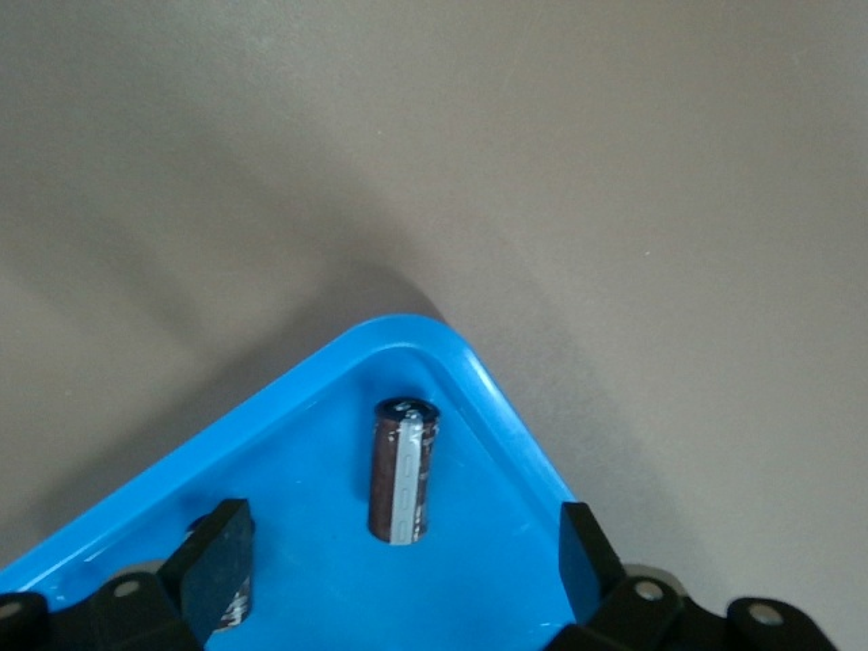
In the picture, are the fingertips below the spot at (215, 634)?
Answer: No.
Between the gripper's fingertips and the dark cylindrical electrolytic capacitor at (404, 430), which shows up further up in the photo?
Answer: The dark cylindrical electrolytic capacitor at (404, 430).
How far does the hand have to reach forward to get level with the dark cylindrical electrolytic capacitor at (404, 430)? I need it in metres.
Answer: Approx. 0.059 metres.
